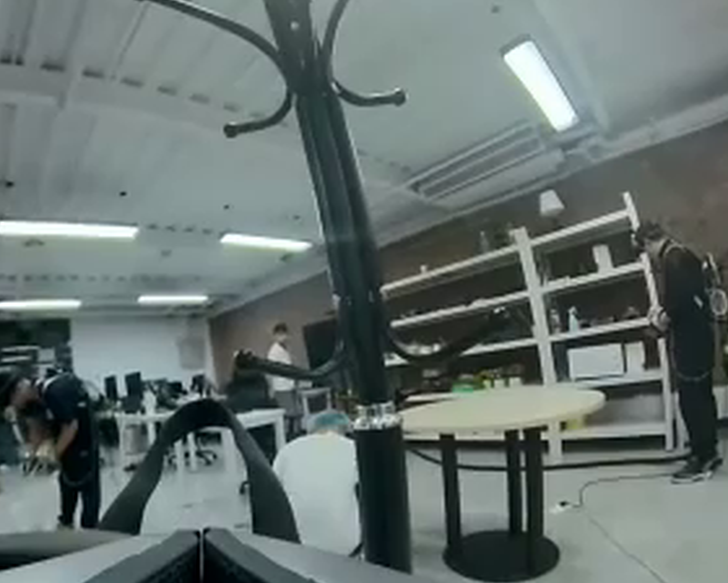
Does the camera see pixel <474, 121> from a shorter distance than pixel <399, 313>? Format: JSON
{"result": true}
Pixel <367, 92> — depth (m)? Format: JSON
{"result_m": 2.78}
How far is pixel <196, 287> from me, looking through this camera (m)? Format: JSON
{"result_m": 4.70}
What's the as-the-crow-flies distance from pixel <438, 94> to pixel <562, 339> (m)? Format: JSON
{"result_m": 2.14}
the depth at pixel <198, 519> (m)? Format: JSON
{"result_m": 2.44}
